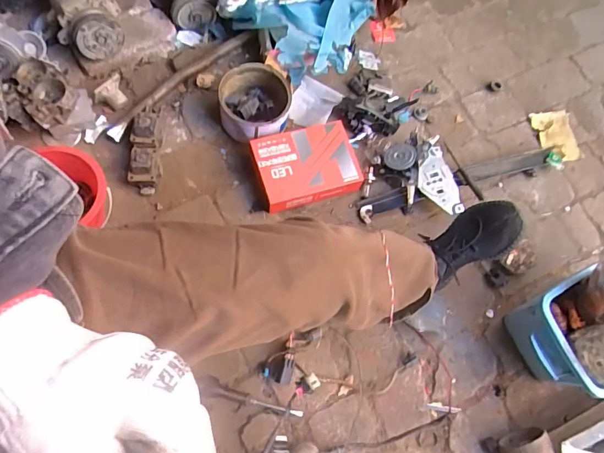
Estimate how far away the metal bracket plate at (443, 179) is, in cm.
95.0
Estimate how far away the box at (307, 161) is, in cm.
93.1
